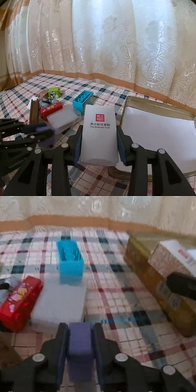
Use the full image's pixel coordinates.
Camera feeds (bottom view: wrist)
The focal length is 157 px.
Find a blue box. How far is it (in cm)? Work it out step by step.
Pixel: (70, 264)
Edge pixels: (58, 262), (83, 260)
Apparent size = sqrt((83 - 58)^2 + (262 - 260)^2) = 25 px
True size ≈ 3.2 cm
Depth = focal length * true size / apparent size = 157 * 3.2 / 25 = 20.1 cm
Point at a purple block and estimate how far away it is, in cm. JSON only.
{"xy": [80, 349], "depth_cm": 9.9}
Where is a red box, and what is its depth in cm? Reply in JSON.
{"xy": [20, 300], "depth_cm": 15.4}
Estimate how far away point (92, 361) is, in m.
0.101
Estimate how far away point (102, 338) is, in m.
0.096
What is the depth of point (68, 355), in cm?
9.8
